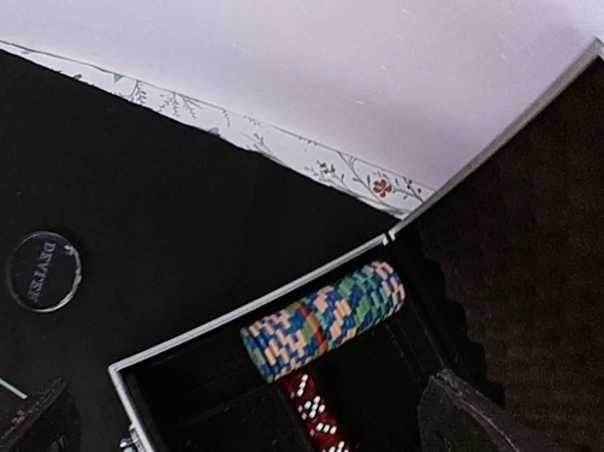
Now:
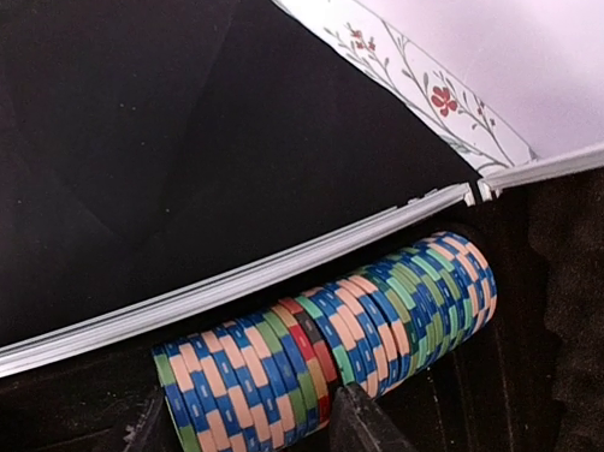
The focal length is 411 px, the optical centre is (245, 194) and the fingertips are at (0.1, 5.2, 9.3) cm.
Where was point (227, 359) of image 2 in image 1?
[273, 322]
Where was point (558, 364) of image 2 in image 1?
[465, 319]
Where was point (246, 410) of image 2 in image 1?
[283, 338]
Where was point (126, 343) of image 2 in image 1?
[228, 323]
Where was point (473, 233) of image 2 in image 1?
[389, 258]
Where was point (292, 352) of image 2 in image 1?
[300, 316]
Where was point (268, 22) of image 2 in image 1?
[274, 174]
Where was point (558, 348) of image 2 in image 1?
[463, 310]
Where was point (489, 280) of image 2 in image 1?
[395, 278]
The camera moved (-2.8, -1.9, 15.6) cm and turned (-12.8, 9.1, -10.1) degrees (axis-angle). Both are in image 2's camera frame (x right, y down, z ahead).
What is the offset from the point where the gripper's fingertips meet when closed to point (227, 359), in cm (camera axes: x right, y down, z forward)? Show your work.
In image 1: (273, 322)
Lens distortion: small
Without the rotation = (273, 322) rotated by (12.8, -9.1, 10.1) degrees = (194, 224)
Shift in y = 224 - 359 = -135 px
Pixels from centre = 224 - 194 = 30 px
Depth = (focal length × move down - pixels from centre × move ahead) / shift = (411 × (-1.9) - 30 × 15.6) / (-135) = (-780.9 - 468) / (-135) = -1248.9 / (-135) = 9.3 cm
Right of the camera ≈ -0.4 cm
Down from the camera ≈ 4.0 cm
Offset = (right, down, depth) - fingertips = (-0.4, 4.0, 9.3) - (0.1, 5.2, 9.3) = (-0.5, -1.2, 0.0) cm
Would the fingertips close on that exact spot? maybe
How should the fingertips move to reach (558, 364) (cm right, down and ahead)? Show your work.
In image 1: (465, 319)
Lens distortion: too large to triangulate
Depth by eye ≈ 11.9 cm
Right of the camera ≈ 12.3 cm
Down from the camera ≈ 6.7 cm
Offset = (right, down, depth) - fingertips = (12.3, 6.7, 11.9) - (0.1, 5.2, 9.3) = (12.2, 1.5, 2.6) cm
Would the fingertips close on that exact spot? no
